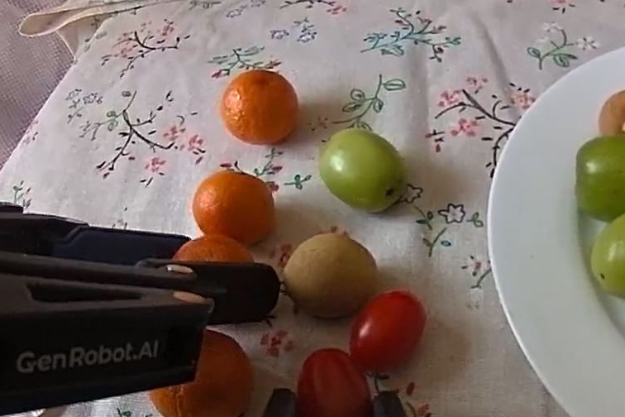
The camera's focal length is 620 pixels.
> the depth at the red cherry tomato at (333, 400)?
5.5 in
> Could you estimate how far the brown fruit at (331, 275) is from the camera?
7.4 in
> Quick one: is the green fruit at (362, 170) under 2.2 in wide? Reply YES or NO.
YES
